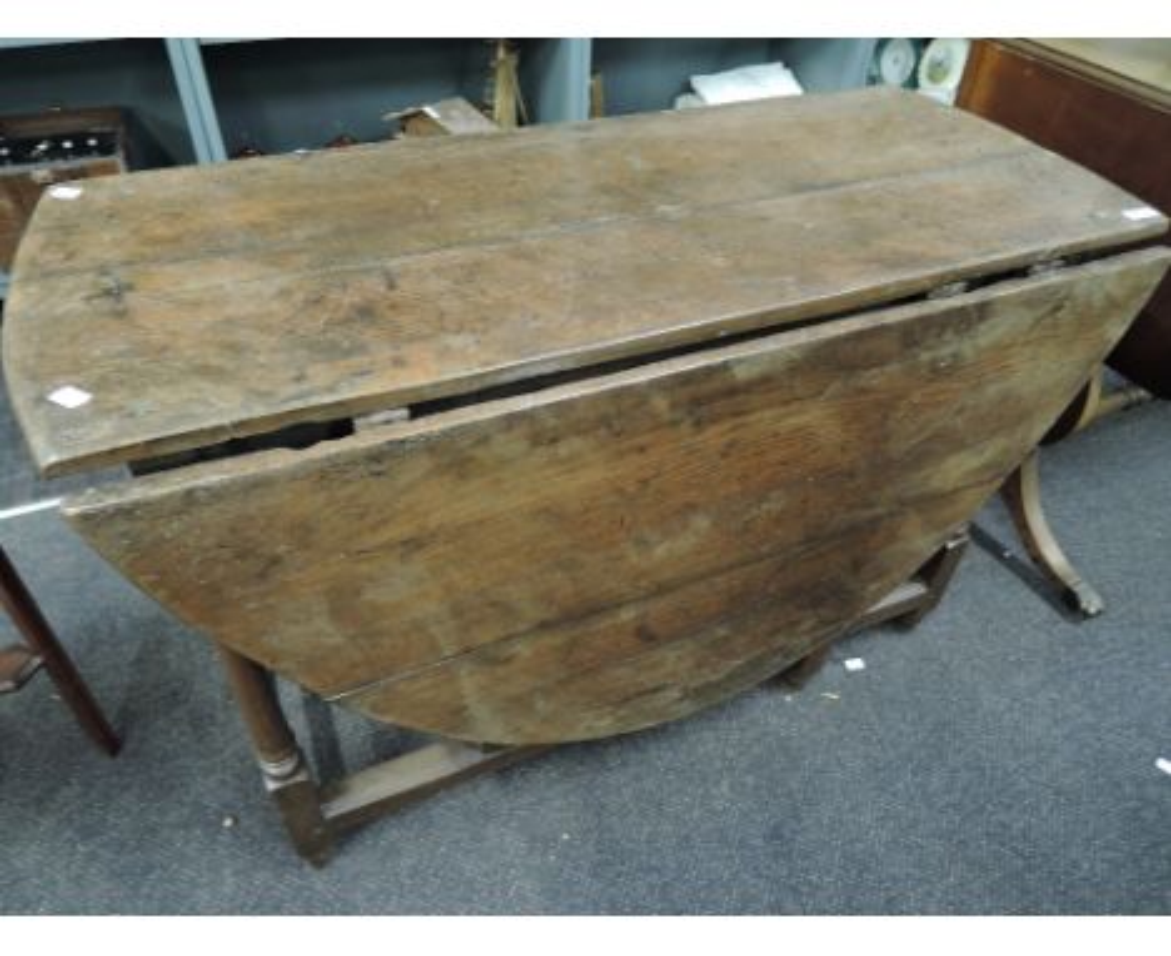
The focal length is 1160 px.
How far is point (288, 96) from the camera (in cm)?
238.9
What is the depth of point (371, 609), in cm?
128.9
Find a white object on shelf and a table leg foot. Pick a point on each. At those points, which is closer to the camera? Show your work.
White object on shelf: pixel (746, 83), depth ~ 254.2 cm
Table leg foot: pixel (278, 757), depth ~ 143.6 cm
Comparison: 143.6 < 254.2
Closer: table leg foot
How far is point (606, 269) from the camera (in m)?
1.335
